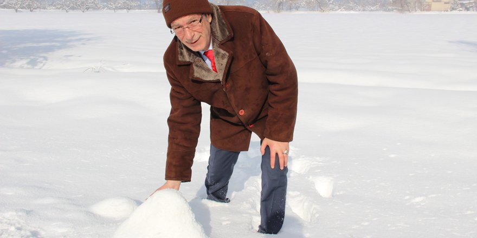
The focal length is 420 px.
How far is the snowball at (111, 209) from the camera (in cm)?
221.7
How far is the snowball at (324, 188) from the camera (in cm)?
285.7
